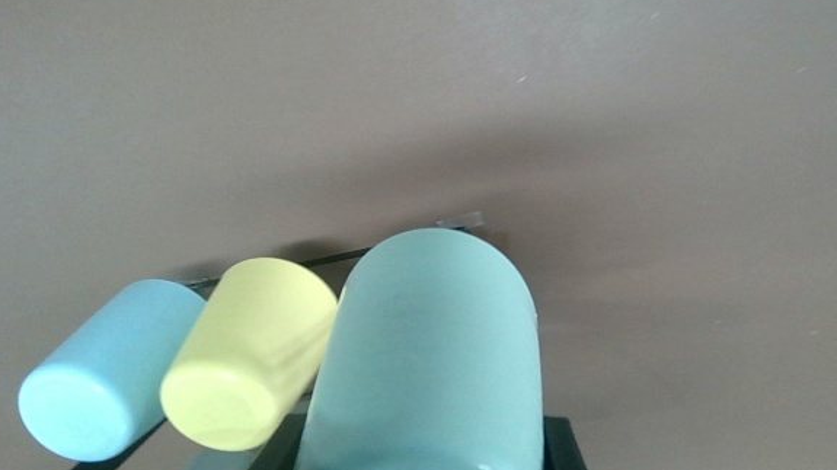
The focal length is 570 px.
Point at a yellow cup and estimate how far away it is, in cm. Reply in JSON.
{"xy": [252, 351], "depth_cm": 26.6}
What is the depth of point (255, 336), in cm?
27.2
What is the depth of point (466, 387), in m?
0.127
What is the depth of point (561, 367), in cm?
42.0
